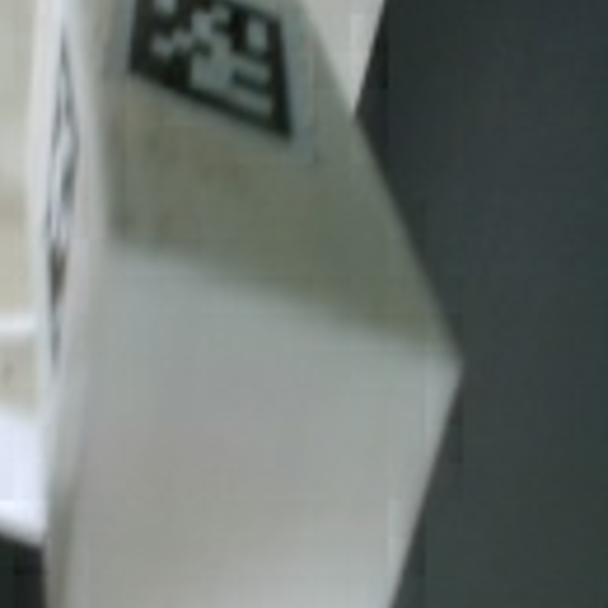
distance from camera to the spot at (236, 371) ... 7.6cm.
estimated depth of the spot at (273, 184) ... 8.5cm.
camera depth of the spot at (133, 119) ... 8.3cm.
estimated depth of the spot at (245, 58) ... 9.8cm.
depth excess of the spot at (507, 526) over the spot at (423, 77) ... 5.1cm.
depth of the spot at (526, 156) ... 18.4cm.
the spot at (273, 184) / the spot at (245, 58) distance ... 1.7cm.
